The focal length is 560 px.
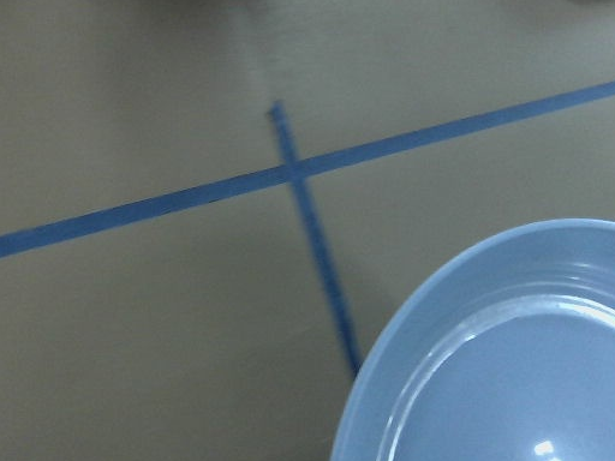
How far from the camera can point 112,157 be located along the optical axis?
0.265 meters

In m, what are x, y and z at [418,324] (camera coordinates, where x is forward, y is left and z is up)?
(0.187, -0.037, -0.032)

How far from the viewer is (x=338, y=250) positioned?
286 mm

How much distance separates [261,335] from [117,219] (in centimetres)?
8.7

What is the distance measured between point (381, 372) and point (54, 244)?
6.23 inches

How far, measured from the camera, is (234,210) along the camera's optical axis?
27.6 cm

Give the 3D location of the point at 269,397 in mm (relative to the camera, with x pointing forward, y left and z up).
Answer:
(257, 18, -78)

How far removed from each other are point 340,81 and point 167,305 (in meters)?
0.155

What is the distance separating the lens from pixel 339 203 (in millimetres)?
294

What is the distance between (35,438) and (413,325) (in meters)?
0.163

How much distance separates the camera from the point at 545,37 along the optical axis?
0.368 meters

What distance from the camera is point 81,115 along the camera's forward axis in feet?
0.873

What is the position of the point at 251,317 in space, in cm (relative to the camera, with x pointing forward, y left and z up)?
(26.4, 2.7, -4.2)

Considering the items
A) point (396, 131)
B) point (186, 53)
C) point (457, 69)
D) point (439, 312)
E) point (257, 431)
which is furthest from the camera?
point (457, 69)

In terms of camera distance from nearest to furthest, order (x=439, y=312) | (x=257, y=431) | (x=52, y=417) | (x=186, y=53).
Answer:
(x=439, y=312) < (x=52, y=417) < (x=257, y=431) < (x=186, y=53)

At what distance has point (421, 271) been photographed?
0.298m

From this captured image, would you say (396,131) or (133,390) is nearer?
(133,390)

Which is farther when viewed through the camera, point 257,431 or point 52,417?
point 257,431

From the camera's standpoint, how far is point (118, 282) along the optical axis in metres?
0.251

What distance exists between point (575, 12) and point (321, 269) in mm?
258

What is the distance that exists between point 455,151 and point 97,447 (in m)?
0.240

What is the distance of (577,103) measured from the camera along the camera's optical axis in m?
0.366

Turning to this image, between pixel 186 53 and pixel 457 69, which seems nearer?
pixel 186 53
